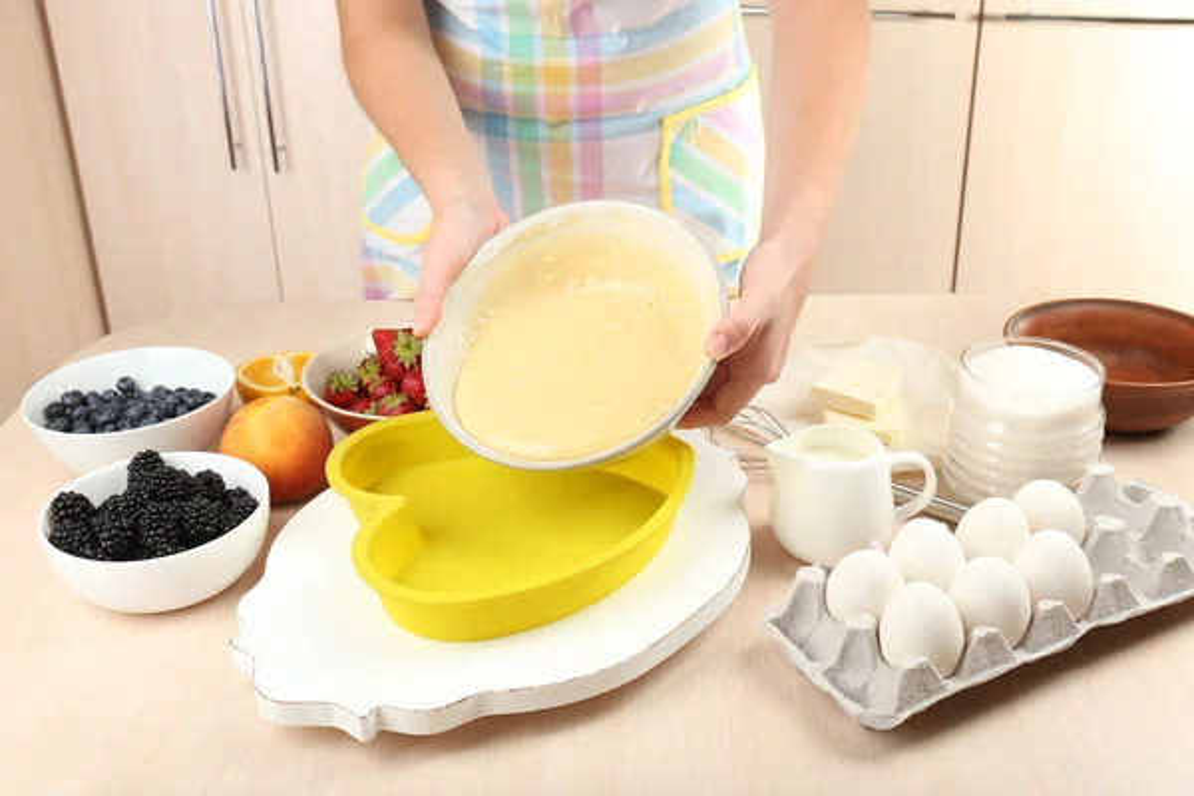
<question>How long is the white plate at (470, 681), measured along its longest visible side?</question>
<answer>roughly 301 mm</answer>
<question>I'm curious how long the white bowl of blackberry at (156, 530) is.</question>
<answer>roughly 140 mm</answer>
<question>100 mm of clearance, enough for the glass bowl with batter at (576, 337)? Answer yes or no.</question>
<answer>no</answer>
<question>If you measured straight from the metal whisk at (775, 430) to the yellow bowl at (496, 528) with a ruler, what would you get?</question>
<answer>roughly 239 mm</answer>
